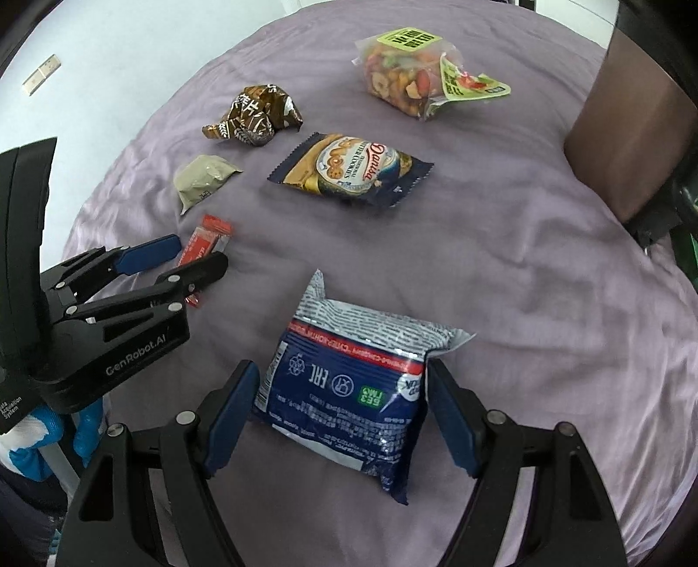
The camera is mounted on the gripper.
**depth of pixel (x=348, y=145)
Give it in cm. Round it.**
about 15 cm

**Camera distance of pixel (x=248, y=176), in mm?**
about 176 mm

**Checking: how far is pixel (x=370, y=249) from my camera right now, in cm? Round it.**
about 14 cm

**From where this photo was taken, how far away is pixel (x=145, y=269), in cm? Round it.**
about 16 cm

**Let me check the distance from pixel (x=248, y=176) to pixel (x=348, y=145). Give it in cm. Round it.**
about 8 cm

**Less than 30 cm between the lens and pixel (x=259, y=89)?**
yes

